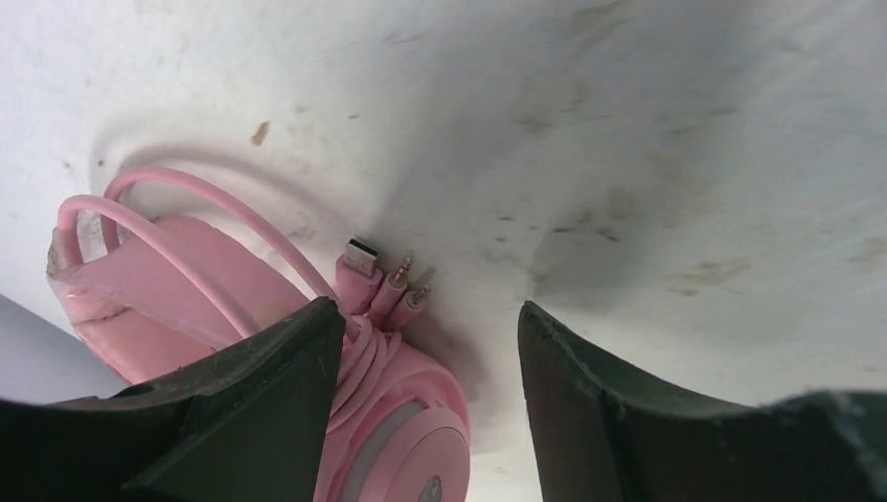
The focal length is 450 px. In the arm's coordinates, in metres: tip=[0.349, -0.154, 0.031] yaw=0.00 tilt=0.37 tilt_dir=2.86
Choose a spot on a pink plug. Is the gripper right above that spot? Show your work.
Pink plug: pixel (411, 303)
Where the gripper would land: (445, 270)
Gap right in the picture ≈ -0.012 m
Gap up in the picture ≈ -0.019 m
Picture right, in the arm's axes = (cos(yaw), sin(yaw)) = (cos(0.00), sin(0.00)) = (1.000, 0.000)
Picture up, in the arm's axes = (-sin(yaw), cos(yaw)) = (0.000, 1.000)
Move = gap right × picture right + gap up × picture up = -0.012 × (1.000, 0.000) + (-0.019) × (0.000, 1.000) = (-0.012, -0.019) m
New position = tip + move = (0.349, -0.154) + (-0.012, -0.019) = (0.337, -0.173) m
Length of the move = √((-0.012)² + (-0.019)²) = 0.022 m
Lined up (within 0.02 m)? 0.022 ≥ 0.02, so no
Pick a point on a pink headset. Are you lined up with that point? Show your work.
Pink headset: pixel (180, 293)
Where the gripper would land: (445, 270)
Gap right in the picture ≈ -0.083 m
Gap up in the picture ≈ -0.002 m
Picture right, in the arm's axes = (cos(yaw), sin(yaw)) = (cos(0.00), sin(0.00)) = (1.000, 0.000)
Picture up, in the arm's axes = (-sin(yaw), cos(yaw)) = (0.000, 1.000)
Move = gap right × picture right + gap up × picture up = -0.083 × (1.000, 0.000) + (-0.002) × (0.000, 1.000) = (-0.083, -0.002) m
New position = tip + move = (0.349, -0.154) + (-0.083, -0.002) = (0.266, -0.156) m
Length of the move = √((-0.083)² + (-0.002)²) = 0.083 m
Lined up (within 0.02 m)? 0.083 ≥ 0.02, so no
